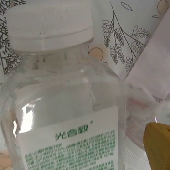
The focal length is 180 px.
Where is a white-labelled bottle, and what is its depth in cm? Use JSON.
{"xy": [61, 106], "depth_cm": 8.2}
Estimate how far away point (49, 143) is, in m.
0.086
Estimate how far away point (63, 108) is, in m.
0.082
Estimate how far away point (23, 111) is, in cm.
8.1
